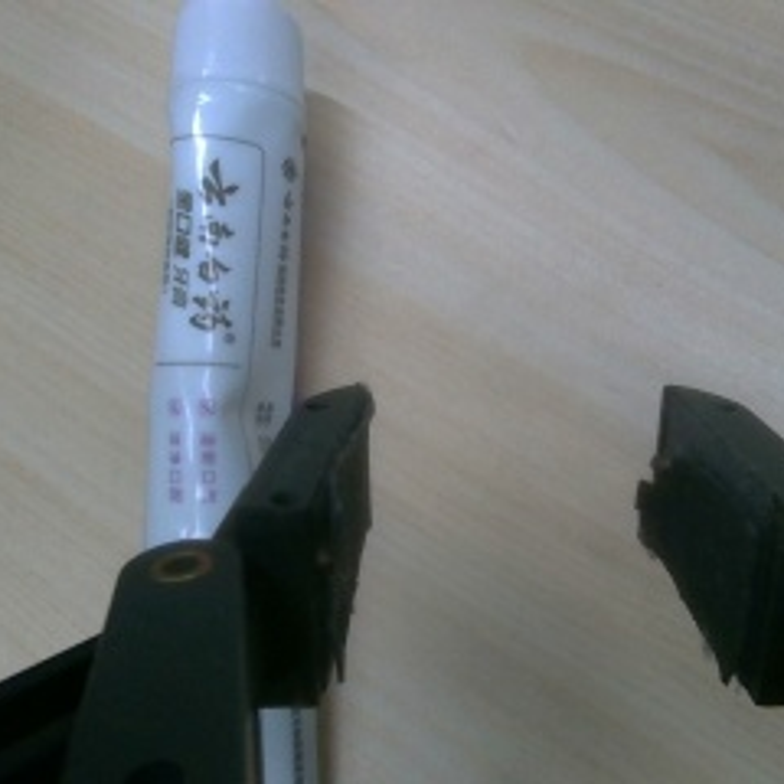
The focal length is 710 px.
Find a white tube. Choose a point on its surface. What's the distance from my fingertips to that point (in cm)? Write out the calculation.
Where the fingertips would meet: at (505, 434), depth ≈ 11.2 cm
White tube: at (227, 308), depth ≈ 13.4 cm
Forward = object depth − fingertip depth = 13.4 − 11.2 = 2.2 cm
Right of the fingertips ≈ -5.1 cm
Down from the fingertips ≈ -2.2 cm
Distance = √(forward² + right² + down²) = √(2.2² + (-5.1)² + (-2.2)²) = 6.0 cm
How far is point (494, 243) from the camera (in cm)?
16.0
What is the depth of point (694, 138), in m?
0.155
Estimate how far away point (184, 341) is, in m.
0.133
